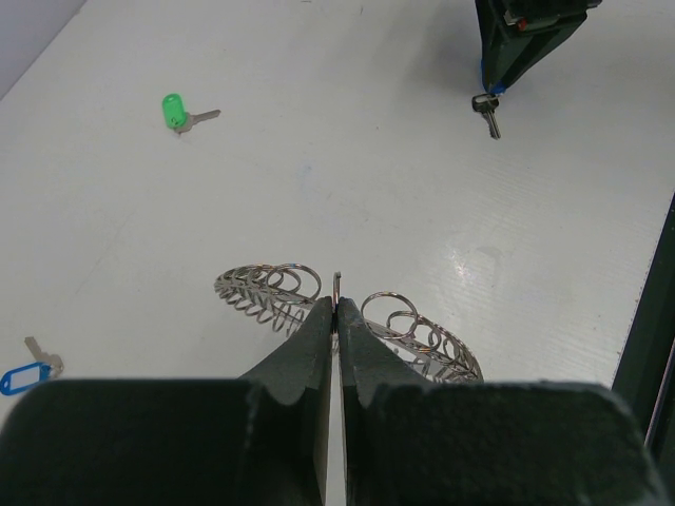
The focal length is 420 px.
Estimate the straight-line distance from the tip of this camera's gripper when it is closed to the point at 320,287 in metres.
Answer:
0.207

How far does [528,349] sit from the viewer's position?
1.042ft

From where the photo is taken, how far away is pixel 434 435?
32 mm

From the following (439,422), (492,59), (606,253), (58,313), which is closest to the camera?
(439,422)

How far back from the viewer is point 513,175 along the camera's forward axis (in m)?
0.367

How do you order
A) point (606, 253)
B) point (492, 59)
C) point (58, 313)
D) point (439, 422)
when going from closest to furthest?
point (439, 422) → point (606, 253) → point (492, 59) → point (58, 313)

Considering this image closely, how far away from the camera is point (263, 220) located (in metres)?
0.387

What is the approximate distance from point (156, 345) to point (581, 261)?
36.6 centimetres

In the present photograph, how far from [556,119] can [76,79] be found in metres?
0.530

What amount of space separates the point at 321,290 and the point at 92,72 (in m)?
0.395

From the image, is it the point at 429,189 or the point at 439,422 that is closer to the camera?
the point at 439,422

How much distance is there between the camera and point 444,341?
0.324m

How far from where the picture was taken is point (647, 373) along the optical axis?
30.3 cm

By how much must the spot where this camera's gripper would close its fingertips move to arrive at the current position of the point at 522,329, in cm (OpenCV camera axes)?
(14.5, 3.8, 17.3)

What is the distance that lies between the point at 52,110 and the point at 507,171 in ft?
1.653

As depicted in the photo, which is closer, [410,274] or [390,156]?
[410,274]

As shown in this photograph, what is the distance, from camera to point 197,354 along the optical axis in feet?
1.158

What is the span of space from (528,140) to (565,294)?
0.145 meters

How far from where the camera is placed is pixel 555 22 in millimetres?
310

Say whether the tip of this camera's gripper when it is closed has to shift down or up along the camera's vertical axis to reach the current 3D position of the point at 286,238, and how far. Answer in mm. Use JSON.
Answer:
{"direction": "up", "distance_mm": 36}

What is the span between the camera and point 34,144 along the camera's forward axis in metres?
0.459

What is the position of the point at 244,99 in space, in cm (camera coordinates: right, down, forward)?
(-10.2, -17.0, 43.9)

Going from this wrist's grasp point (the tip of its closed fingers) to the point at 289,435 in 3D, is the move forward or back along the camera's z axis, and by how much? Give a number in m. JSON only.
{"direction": "back", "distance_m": 0.100}

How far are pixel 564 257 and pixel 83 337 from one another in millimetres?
425

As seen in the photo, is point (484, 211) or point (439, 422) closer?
point (439, 422)

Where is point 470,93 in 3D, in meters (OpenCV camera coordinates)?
(0.128, -0.162, 0.402)

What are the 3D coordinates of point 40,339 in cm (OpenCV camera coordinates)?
(-27.7, 7.4, 37.9)
